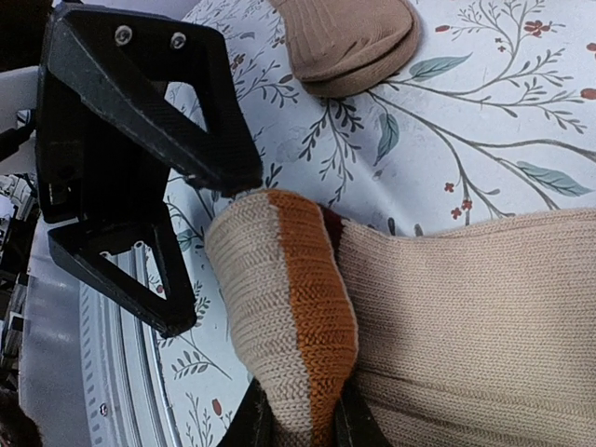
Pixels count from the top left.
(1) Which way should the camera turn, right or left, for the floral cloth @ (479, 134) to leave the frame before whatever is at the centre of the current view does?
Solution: left
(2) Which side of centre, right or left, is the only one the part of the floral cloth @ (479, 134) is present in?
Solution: right
